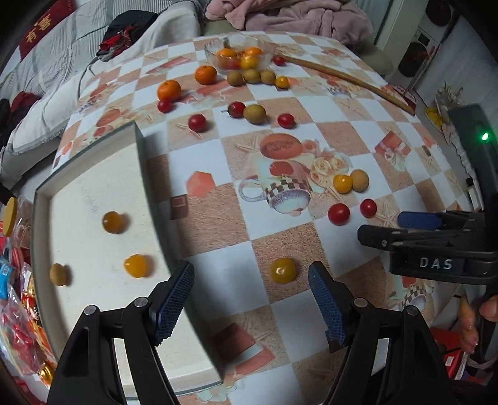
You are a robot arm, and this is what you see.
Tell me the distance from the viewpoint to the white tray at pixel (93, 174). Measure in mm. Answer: Approximately 192 mm.
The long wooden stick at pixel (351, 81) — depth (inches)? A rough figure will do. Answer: Its depth is about 11 in.
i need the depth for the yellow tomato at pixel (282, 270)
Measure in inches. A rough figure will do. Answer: The camera is 6 in from the yellow tomato at pixel (282, 270).
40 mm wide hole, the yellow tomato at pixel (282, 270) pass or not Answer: Yes.
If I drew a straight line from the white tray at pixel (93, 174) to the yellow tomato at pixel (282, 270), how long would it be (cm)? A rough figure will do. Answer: I get 26 cm.
